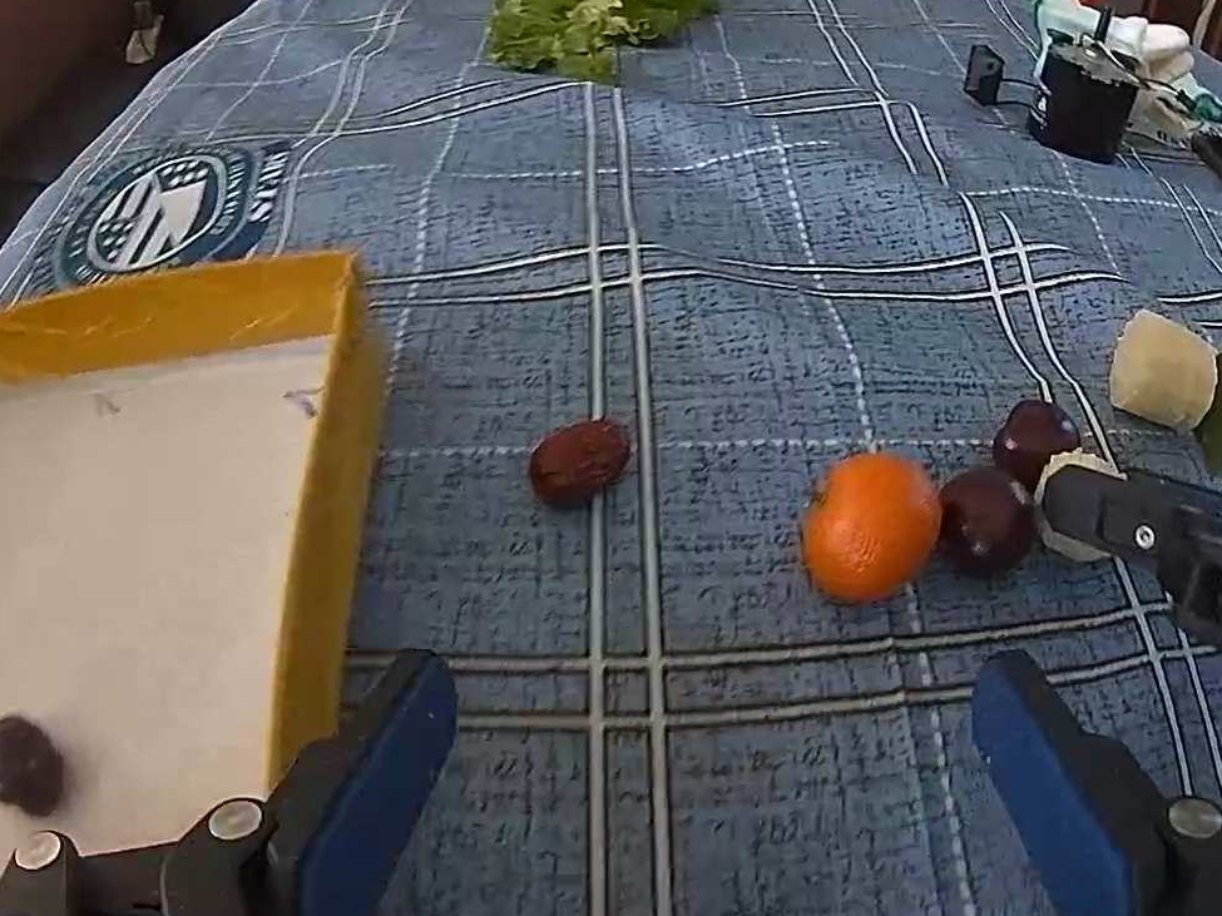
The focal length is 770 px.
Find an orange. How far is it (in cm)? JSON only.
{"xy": [876, 513], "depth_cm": 17.9}
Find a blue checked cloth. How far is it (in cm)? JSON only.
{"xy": [778, 252], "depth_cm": 29.1}
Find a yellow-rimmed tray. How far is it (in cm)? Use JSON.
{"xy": [95, 518], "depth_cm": 18.9}
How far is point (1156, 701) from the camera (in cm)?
17.9
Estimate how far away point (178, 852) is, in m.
0.058
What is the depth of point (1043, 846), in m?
0.078
